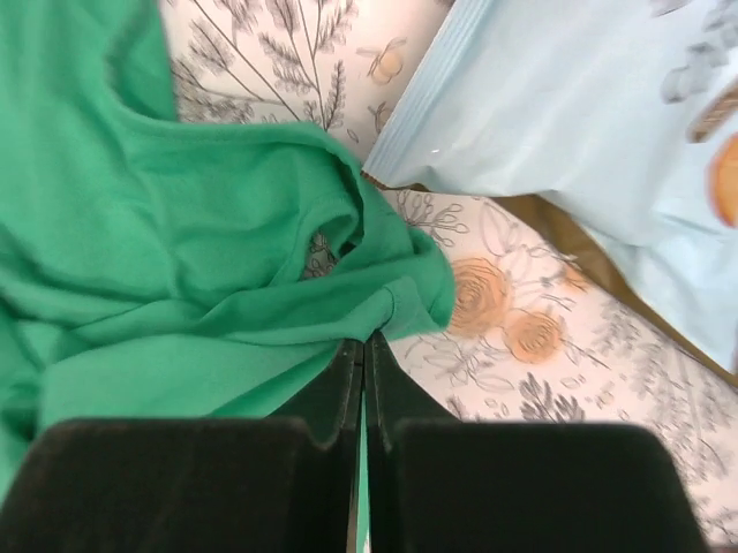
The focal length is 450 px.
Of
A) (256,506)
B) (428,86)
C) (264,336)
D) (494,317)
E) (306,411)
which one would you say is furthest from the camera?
(494,317)

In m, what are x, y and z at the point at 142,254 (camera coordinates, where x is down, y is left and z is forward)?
(-0.012, 0.095, 0.188)

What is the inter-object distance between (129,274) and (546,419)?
0.715 feet

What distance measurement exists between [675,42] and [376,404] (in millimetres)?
145

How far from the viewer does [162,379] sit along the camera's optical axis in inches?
7.05

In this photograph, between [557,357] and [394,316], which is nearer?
[394,316]

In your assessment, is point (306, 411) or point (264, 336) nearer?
point (306, 411)

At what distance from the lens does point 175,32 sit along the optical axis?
170 millimetres

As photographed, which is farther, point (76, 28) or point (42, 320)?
point (42, 320)

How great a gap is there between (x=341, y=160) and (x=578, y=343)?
0.486 feet

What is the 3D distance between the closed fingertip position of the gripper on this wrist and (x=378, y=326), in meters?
0.021

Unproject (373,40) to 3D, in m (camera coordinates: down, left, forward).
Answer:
(-0.094, -0.001, 0.176)

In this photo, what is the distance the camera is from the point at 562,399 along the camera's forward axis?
0.235 meters

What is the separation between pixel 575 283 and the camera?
215mm

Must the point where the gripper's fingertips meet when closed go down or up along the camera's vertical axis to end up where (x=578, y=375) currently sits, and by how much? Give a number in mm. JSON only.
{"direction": "down", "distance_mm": 29}

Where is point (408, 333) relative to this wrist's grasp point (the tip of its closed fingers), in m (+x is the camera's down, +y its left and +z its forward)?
(0.004, -0.019, 0.050)

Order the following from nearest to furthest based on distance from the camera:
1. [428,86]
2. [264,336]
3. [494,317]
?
[428,86] < [264,336] < [494,317]

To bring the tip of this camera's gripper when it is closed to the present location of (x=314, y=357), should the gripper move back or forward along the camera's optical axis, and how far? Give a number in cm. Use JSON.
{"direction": "forward", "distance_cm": 2.2}

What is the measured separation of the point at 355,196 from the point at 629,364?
0.550ft

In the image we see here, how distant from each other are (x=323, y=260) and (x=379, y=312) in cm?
4.6

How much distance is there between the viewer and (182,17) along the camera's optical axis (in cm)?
16.9

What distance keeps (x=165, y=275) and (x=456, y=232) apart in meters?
0.127

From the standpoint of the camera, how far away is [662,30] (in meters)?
0.137

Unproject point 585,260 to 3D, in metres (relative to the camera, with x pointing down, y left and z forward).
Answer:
(-0.009, -0.093, 0.194)

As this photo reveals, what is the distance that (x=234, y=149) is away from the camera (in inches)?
6.98

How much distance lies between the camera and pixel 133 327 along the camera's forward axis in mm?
190

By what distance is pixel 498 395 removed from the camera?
0.231m
